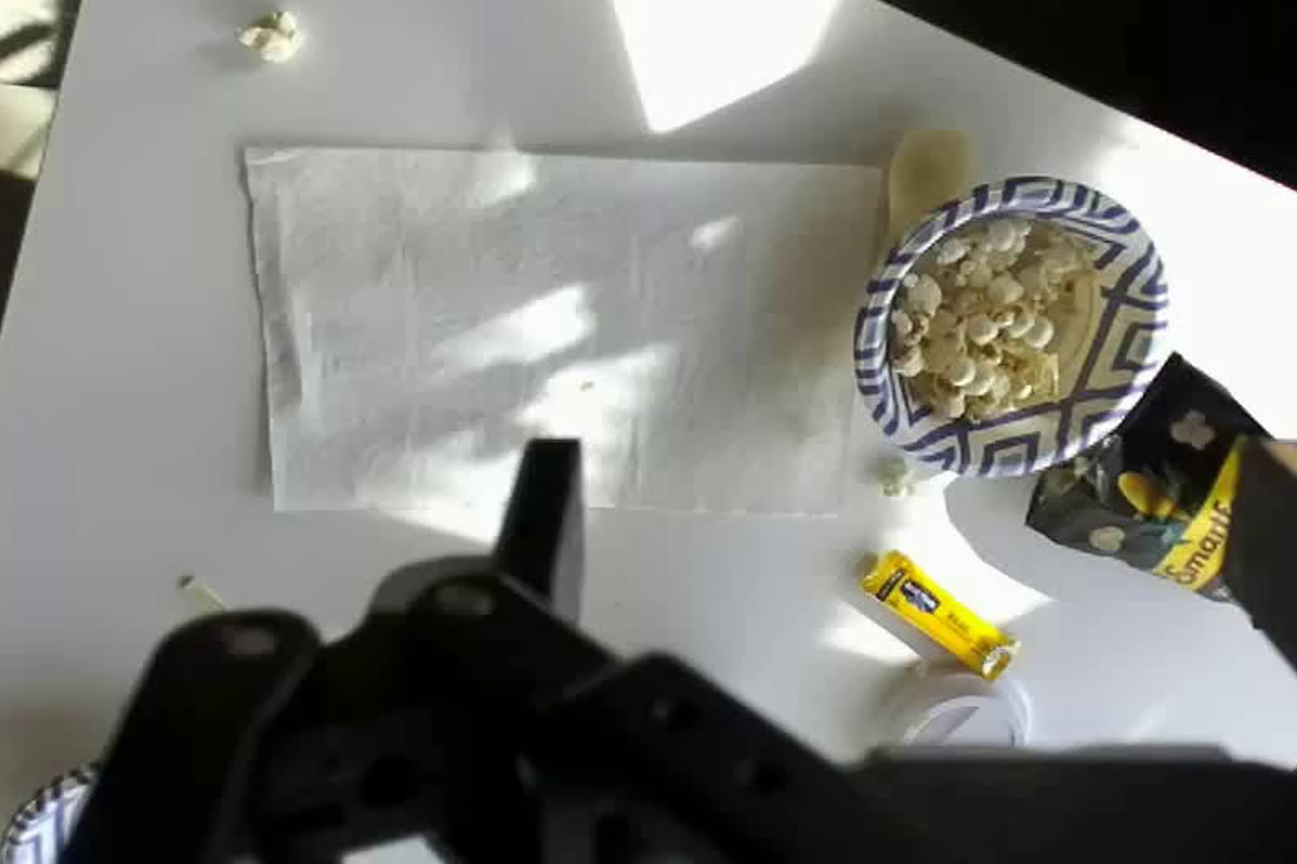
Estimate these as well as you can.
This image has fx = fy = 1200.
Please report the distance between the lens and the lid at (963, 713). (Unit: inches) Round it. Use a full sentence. From the viewpoint of this photo, the lid at (963, 713) is 27 inches away.
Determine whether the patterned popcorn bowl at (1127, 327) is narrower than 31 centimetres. yes
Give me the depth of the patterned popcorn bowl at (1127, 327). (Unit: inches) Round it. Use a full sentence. The camera sees the patterned popcorn bowl at (1127, 327) at a depth of 23 inches.
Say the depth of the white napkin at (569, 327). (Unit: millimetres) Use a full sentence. In this image, the depth of the white napkin at (569, 327) is roughly 569 millimetres.
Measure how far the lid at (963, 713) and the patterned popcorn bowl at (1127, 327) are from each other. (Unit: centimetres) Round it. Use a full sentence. The estimated distance from the patterned popcorn bowl at (1127, 327) to the lid at (963, 713) is 25 centimetres.
